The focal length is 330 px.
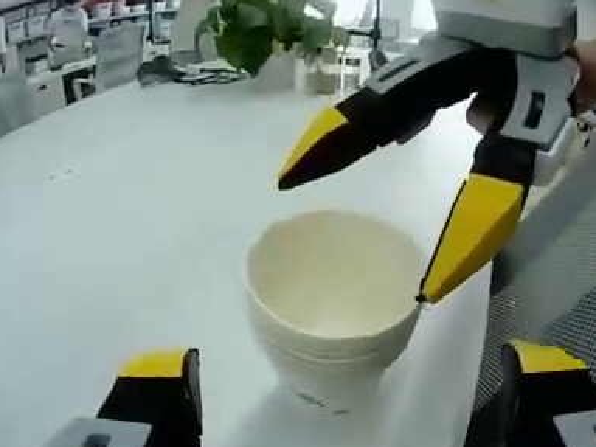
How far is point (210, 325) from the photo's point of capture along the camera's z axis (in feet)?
0.771

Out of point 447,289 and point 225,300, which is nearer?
point 447,289

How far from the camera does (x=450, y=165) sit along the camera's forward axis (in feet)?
1.486

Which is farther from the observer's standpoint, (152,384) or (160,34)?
(160,34)

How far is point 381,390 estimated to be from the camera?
0.189m

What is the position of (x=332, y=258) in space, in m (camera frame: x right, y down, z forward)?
(0.013, 0.013, 0.126)

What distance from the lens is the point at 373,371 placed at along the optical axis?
0.383 ft

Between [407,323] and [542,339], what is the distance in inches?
8.67

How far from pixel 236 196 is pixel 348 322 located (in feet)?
0.938

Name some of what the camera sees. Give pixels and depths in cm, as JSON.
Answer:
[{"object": "white table", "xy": [78, 228], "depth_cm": 32.7}, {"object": "potted plant", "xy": [267, 27], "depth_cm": 66.5}]

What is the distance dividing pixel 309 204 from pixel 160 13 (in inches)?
198.71

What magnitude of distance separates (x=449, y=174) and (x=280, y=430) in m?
0.396

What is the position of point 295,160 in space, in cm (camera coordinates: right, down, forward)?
(-0.1, -3.1, 16.2)

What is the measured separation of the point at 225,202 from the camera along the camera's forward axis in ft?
1.222

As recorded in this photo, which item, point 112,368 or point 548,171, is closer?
point 548,171

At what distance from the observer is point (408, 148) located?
504 millimetres

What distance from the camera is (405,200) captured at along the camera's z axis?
14.71 inches

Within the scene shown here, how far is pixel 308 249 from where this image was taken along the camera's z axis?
0.408ft
